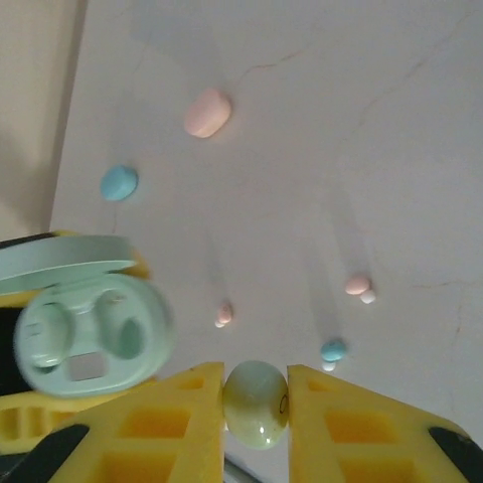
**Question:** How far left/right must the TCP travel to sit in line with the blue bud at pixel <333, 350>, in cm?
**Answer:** About 6.7 centimetres to the right.

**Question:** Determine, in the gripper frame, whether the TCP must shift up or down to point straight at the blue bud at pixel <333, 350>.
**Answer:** Go down.

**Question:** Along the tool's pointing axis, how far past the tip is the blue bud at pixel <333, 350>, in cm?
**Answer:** It's 19.4 centimetres.

